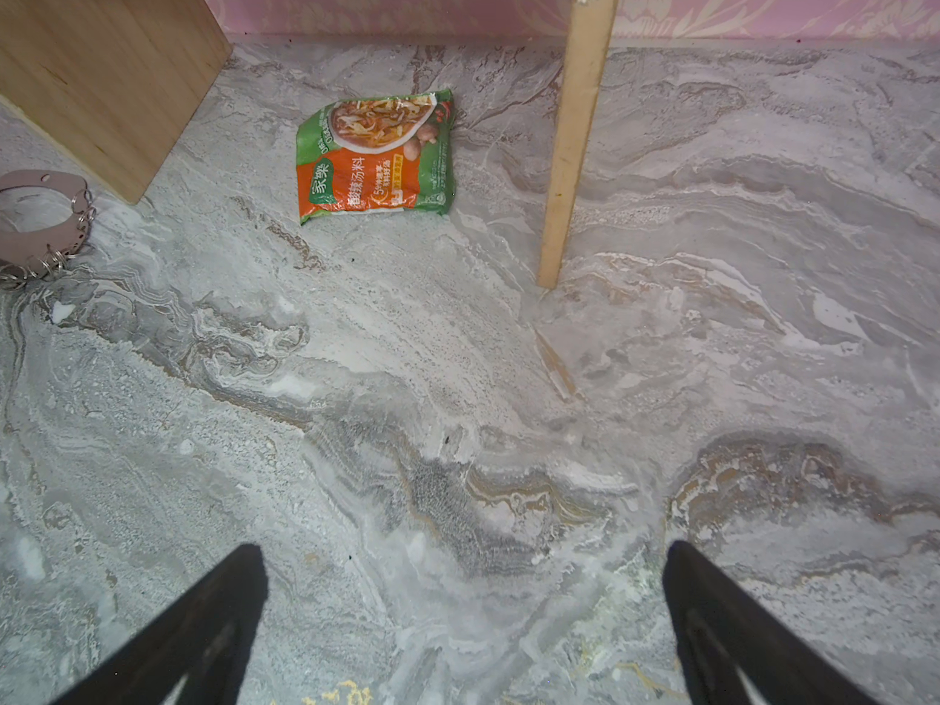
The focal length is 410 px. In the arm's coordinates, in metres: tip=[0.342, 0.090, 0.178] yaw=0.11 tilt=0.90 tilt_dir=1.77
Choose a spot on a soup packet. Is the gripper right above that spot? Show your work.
Soup packet: pixel (375, 158)
Spot straight below the gripper: (485, 546)
Gap right in the picture: about -0.082 m
Gap up in the picture: about 0.277 m
Picture right, in the arm's axes = (cos(yaw), sin(yaw)) = (cos(0.11), sin(0.11)) = (0.994, 0.110)
Picture up, in the arm's axes = (-sin(yaw), cos(yaw)) = (-0.110, 0.994)
Move = gap right * picture right + gap up * picture up = -0.082 * (0.994, 0.110) + 0.277 * (-0.110, 0.994) = (-0.112, 0.266) m
Goal = tip + move = (0.342, 0.090) + (-0.112, 0.266) = (0.230, 0.356) m
Length of the move = sqrt((-0.112)^2 + 0.266^2) = 0.289 m
Lined up (within 0.02 m)? 0.289 >= 0.02, so no
